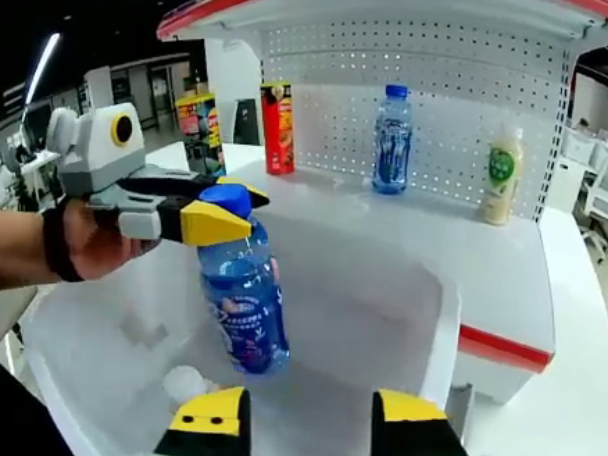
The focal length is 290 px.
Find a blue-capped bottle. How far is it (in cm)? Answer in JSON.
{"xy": [240, 274], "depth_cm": 21.9}
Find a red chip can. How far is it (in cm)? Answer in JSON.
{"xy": [275, 91], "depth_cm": 53.9}
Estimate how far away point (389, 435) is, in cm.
7.0
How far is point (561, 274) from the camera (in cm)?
54.4
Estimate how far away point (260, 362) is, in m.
0.274
